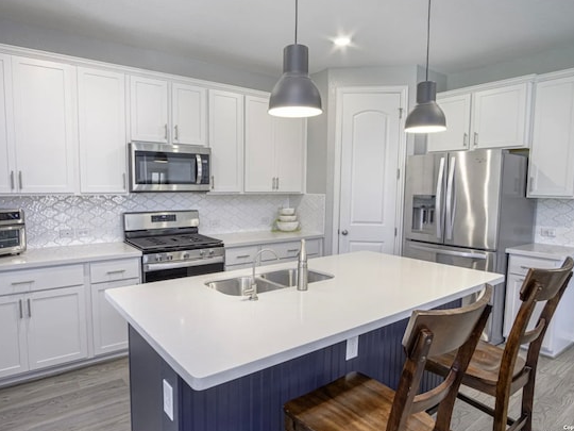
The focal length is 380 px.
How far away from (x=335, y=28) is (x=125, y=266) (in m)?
2.58

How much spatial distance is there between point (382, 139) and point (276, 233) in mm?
1532

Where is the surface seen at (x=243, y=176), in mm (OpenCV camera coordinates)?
(-459, -415, 3949)

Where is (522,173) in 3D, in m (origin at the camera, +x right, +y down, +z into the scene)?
(2.10, -0.37, 3.48)

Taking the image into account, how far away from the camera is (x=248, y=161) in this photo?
13.0 feet

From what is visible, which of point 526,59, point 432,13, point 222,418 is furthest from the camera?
point 526,59

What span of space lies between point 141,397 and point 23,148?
2.08 meters

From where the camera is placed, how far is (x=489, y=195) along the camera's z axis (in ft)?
10.8

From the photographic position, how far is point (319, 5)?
274 centimetres

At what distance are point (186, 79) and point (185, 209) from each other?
1.27 meters

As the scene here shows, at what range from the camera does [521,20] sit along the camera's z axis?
302cm

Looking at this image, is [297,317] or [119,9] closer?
[297,317]

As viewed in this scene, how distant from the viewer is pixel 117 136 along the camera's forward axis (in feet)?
10.2

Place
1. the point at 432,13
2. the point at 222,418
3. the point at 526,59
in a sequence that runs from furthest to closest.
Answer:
the point at 526,59
the point at 432,13
the point at 222,418

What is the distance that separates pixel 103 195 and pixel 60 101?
81 centimetres

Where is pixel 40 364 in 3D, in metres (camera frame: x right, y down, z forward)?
(-1.77, 1.07, 2.60)

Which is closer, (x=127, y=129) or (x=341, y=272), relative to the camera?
(x=341, y=272)

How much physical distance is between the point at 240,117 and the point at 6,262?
2.40 metres

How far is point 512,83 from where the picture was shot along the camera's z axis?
350cm

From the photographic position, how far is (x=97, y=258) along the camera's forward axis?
2776 millimetres

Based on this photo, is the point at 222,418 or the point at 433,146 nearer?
the point at 222,418

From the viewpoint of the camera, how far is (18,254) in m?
2.71

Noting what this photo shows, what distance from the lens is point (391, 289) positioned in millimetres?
1975
